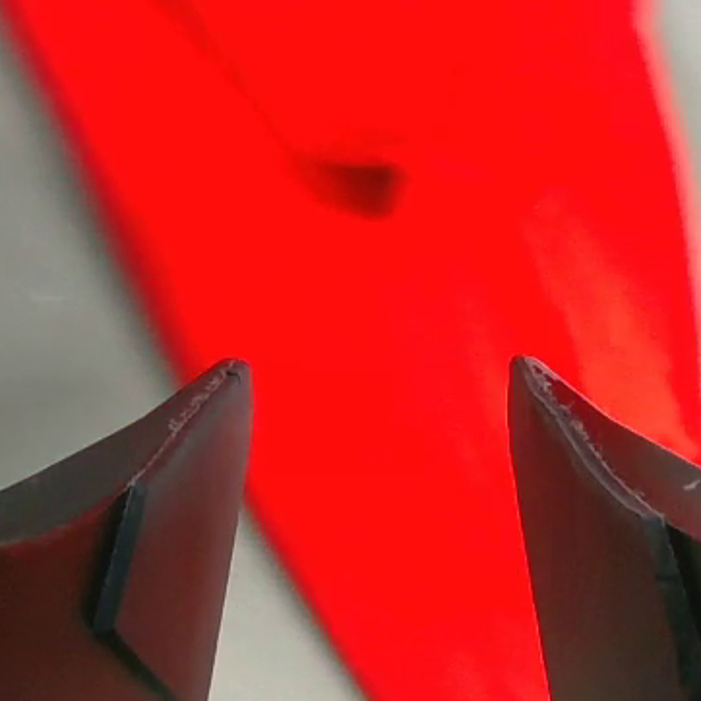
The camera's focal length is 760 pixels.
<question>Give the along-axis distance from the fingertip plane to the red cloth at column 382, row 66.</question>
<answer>~0.099 m</answer>
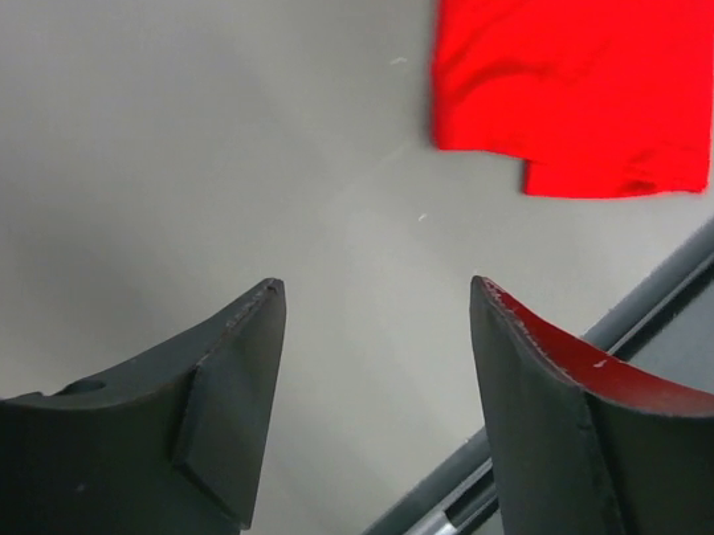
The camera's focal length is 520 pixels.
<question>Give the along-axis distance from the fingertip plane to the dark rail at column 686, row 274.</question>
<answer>~0.134 m</answer>
